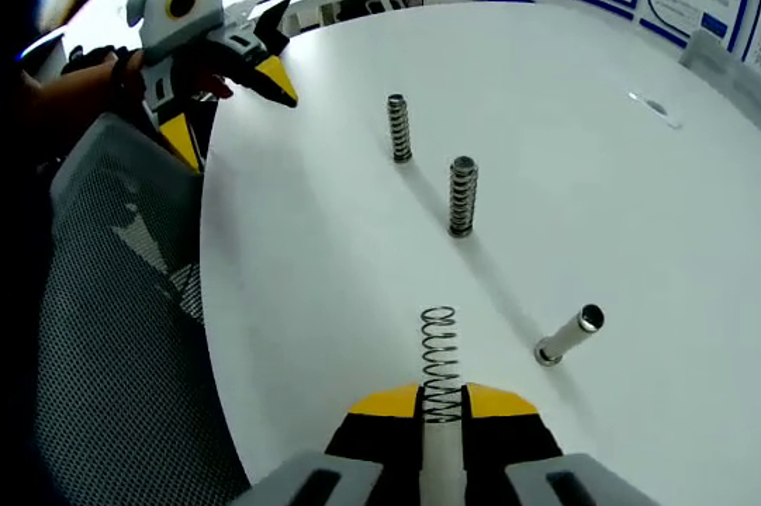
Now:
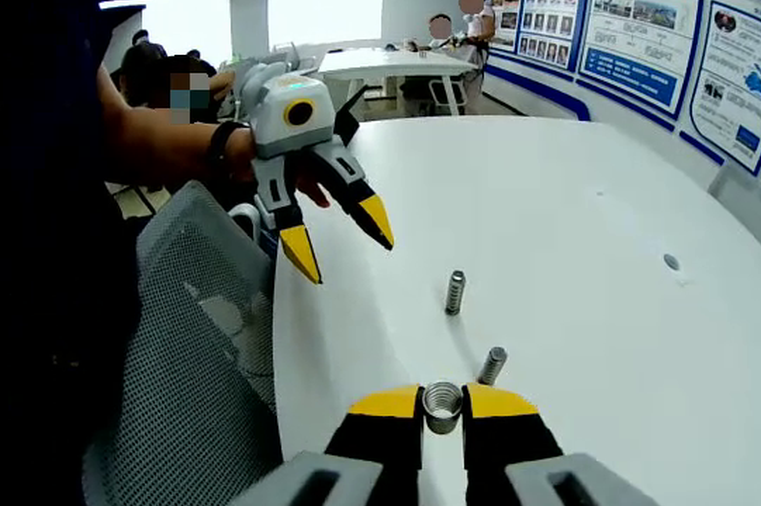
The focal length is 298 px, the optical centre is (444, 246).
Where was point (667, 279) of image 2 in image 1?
[657, 122]
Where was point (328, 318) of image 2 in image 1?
[257, 207]
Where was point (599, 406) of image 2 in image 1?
[622, 251]
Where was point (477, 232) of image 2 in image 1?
[425, 87]
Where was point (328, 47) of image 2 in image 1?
out of view
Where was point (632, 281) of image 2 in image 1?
[618, 120]
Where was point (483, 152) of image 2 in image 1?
[424, 30]
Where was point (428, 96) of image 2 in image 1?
hidden
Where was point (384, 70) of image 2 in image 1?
[316, 1]
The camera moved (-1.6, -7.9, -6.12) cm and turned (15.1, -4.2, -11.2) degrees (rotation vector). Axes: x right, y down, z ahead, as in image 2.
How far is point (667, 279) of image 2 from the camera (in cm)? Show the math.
Same point in image 1: (657, 122)
Lens distortion: too large to triangulate
Estimated depth ~ 37.3 cm
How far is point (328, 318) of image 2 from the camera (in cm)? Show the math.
Same point in image 1: (257, 207)
Lens distortion: too large to triangulate
Estimated depth ~ 29.4 cm
